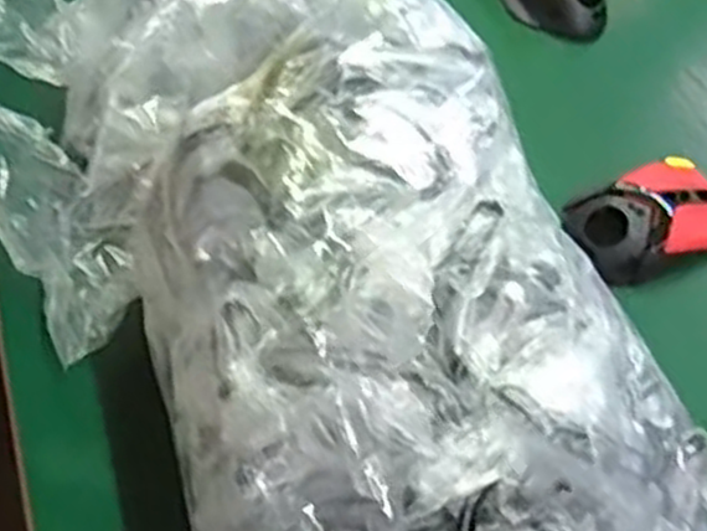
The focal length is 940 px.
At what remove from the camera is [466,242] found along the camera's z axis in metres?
0.409

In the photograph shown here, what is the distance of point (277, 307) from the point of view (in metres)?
0.404

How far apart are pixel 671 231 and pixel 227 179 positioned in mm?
291

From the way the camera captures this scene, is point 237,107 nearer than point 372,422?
No

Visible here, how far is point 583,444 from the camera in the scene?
389 mm

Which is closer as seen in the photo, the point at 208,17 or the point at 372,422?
the point at 372,422

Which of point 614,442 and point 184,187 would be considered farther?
point 184,187

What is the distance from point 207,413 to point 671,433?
0.208m

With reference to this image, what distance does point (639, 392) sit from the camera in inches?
17.14

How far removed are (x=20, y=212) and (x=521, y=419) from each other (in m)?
0.325

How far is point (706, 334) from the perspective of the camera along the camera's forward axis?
0.586 m

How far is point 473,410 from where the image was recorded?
15.43 inches

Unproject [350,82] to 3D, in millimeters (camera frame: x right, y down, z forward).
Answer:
(-2, -84, 431)

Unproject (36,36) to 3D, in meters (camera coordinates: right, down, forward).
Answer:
(-0.210, -0.152, 0.615)

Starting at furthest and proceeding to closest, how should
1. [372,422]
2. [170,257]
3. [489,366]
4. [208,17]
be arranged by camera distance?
[208,17] > [170,257] > [489,366] > [372,422]

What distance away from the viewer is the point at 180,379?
1.410ft

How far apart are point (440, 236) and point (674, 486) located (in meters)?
0.155

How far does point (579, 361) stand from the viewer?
411 mm

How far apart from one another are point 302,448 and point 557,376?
0.372 ft

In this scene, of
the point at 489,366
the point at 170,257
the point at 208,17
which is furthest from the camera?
the point at 208,17

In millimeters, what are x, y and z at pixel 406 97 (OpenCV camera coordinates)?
(24, -77, 436)

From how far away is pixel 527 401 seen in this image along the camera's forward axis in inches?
15.40

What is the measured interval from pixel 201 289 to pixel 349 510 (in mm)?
122
